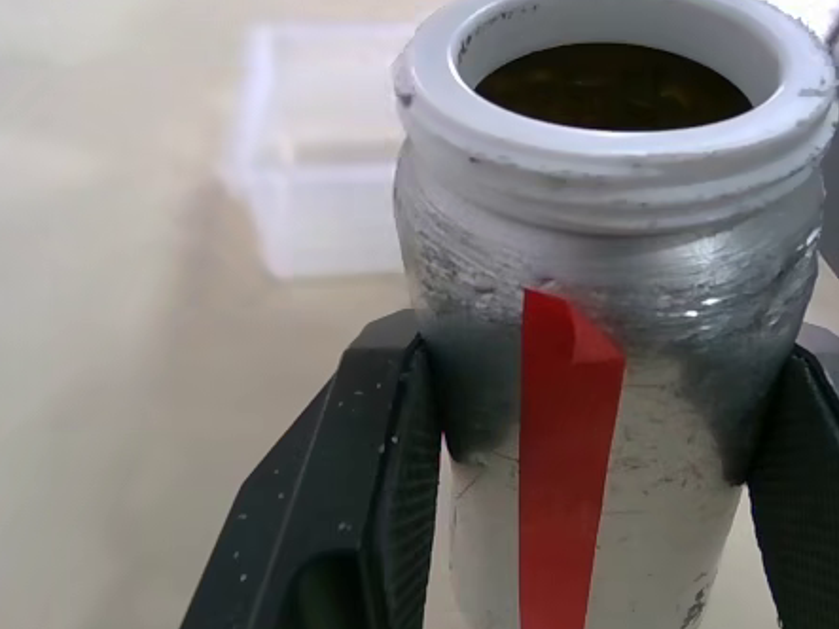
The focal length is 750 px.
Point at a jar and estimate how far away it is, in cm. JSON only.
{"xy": [608, 279], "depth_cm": 6.3}
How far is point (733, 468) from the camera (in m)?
0.083
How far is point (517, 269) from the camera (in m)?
0.064
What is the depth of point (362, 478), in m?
0.063
